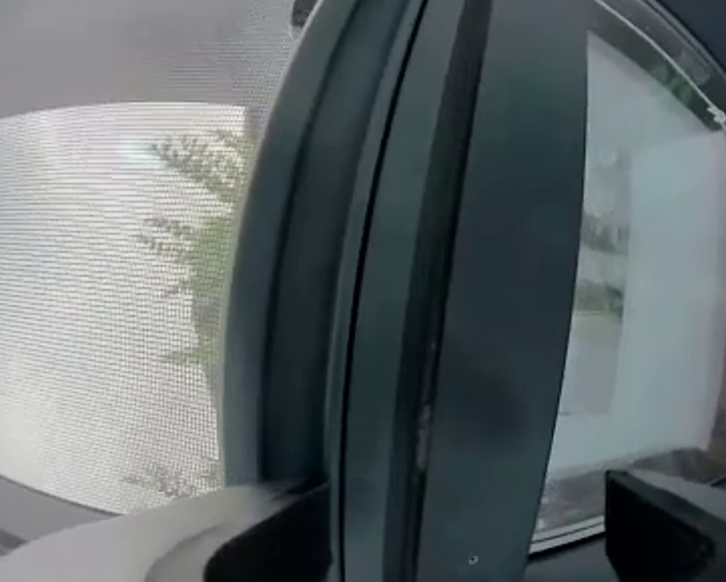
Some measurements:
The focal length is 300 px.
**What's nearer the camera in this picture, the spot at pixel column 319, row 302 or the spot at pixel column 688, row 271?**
the spot at pixel column 319, row 302

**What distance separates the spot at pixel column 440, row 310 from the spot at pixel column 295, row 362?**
1.7 inches

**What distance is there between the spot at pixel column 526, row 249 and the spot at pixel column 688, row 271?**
18.3 inches

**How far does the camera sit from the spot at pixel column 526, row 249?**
3.5 inches

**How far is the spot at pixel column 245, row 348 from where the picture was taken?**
3.3 inches

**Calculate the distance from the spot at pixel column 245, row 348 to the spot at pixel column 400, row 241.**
2.0 inches

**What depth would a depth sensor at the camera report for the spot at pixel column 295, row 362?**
3.3 inches

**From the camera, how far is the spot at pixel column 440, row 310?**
3.5 inches

